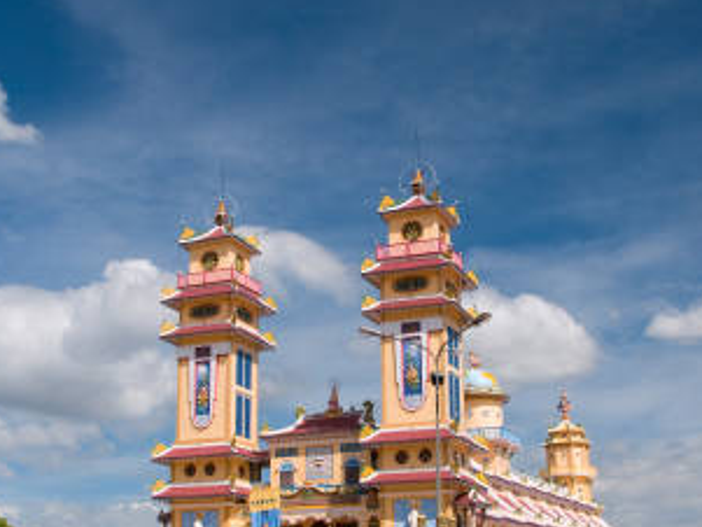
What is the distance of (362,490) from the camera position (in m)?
58.0

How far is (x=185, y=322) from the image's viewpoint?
64.4 metres

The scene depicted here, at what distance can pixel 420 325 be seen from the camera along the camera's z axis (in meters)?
57.9

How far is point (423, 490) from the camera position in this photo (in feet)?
180

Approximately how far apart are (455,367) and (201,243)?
57.5 ft

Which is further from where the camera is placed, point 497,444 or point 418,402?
point 497,444

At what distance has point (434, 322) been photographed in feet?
189

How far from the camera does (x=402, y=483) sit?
55.0m

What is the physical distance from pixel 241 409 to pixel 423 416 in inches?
493

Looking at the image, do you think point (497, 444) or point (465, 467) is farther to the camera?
point (497, 444)

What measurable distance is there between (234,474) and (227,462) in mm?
785

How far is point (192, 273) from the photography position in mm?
64498

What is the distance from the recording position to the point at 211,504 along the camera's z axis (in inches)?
2398

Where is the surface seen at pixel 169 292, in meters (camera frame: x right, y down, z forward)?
(-10.95, 1.80, 64.40)

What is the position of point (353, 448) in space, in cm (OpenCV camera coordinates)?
(13, 1050, 5981)

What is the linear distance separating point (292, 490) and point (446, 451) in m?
9.93

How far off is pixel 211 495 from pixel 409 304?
52.1ft

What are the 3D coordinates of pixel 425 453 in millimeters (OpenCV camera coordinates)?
(3913, 9995, 55498)

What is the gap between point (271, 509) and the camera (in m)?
59.2

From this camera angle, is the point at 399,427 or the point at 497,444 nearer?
the point at 399,427

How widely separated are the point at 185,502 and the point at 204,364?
8.08 meters
